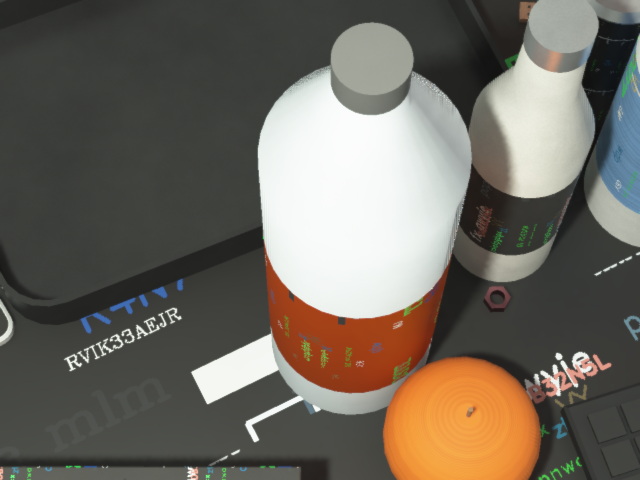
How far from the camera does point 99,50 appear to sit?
88.8 centimetres

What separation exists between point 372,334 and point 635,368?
202mm

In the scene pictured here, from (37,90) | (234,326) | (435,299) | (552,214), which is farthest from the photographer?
(37,90)

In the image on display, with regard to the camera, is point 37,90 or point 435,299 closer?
point 435,299

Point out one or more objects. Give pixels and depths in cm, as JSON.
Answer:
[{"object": "nut", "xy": [499, 292], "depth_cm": 82.9}]

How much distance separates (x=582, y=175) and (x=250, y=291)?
206mm

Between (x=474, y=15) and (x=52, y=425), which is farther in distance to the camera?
(x=474, y=15)

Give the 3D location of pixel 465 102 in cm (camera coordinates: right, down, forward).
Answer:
(8.6, -8.2, 87.6)

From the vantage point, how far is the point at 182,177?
0.86 meters

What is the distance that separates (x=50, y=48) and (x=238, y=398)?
0.811ft

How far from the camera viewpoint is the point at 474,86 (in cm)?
88.0

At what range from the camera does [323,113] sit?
0.56m

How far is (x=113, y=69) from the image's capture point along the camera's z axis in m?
0.88

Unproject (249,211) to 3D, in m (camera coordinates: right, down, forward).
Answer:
(-0.040, -0.016, 0.848)

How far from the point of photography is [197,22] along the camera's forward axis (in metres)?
0.90

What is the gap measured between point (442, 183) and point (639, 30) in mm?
225

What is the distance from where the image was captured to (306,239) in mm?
596

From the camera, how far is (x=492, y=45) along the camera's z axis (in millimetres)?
860
